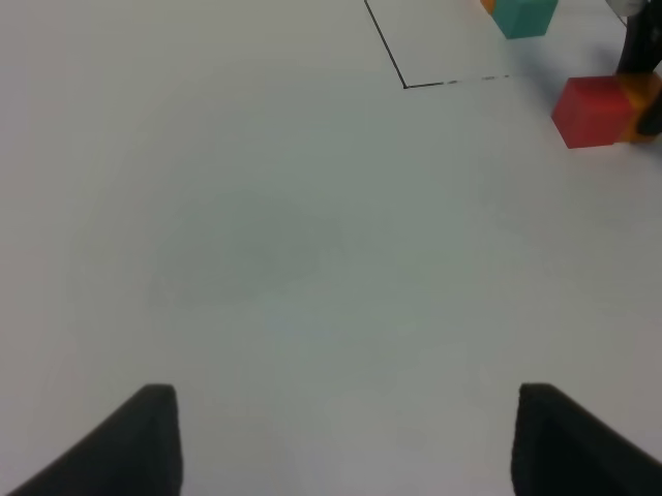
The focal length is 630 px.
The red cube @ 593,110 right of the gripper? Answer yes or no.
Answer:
Yes.
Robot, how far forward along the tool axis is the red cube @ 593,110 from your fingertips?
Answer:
In the gripper's forward direction, the gap from the tips to the red cube @ 593,110 measures 14.5 inches.
